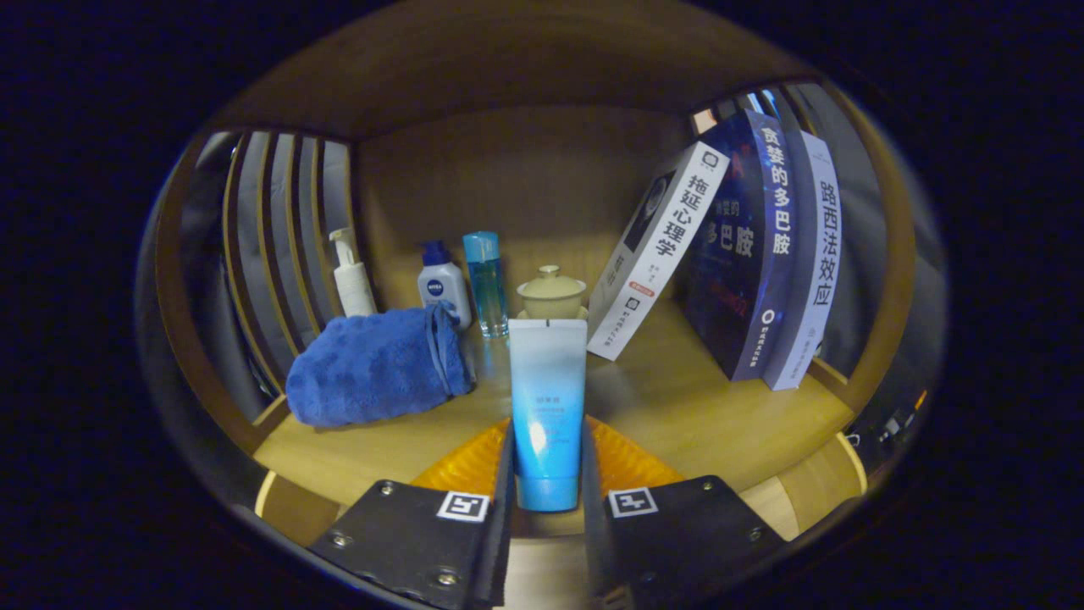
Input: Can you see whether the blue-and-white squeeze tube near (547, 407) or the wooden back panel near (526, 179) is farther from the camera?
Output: The wooden back panel is deeper.
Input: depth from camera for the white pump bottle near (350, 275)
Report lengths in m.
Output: 0.281 metres.
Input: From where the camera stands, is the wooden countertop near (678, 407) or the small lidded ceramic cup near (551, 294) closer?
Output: Should be the wooden countertop.
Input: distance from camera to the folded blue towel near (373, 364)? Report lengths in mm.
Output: That's 177 millimetres.
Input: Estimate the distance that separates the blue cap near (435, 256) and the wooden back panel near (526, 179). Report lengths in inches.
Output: Around 6.9 inches.
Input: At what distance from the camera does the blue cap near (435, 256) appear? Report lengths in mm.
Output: The blue cap near (435, 256) sits about 323 millimetres away.
